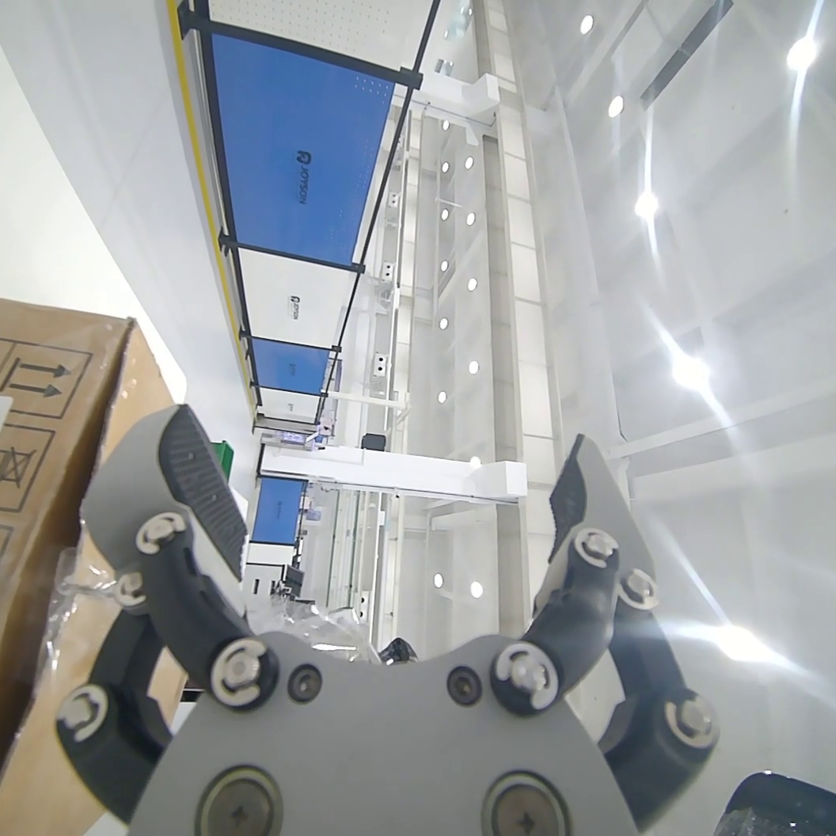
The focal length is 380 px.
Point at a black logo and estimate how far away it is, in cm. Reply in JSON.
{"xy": [304, 157], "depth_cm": 227.5}
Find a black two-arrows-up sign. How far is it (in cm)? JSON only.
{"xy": [47, 390], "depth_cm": 14.1}
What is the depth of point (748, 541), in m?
3.047
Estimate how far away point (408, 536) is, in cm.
674.1
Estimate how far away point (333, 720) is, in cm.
5.3
